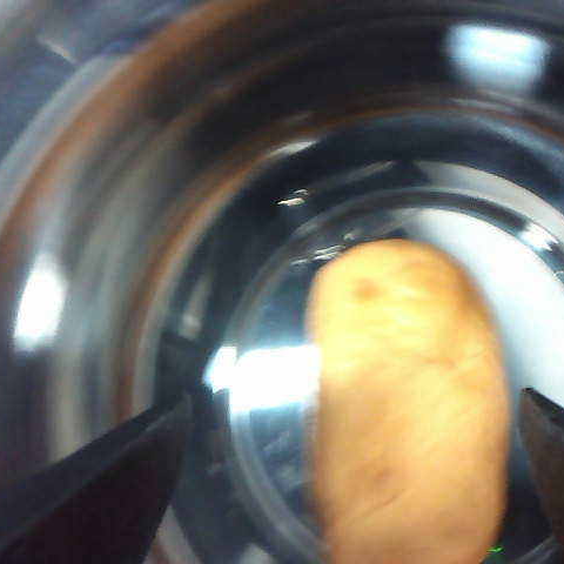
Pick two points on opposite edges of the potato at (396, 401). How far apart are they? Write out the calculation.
Physical span ≈ 4.4 cm
Opposite edges: (318, 404), (506, 399)
Span in the image = sqrt((506 - 318)^2 + (404 - 399)^2) = 188 px
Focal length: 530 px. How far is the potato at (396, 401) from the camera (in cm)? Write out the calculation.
Depth = focal length * physical span / span in the image = 530 * 4.4 / 188 = 12.4 cm
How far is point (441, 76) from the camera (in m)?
0.14
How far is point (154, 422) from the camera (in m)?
0.11
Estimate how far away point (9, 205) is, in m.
0.11
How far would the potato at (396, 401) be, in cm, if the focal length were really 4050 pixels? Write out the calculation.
Depth = focal length * physical span / span in the image = 4050 * 4.4 / 188 = 94.8 cm
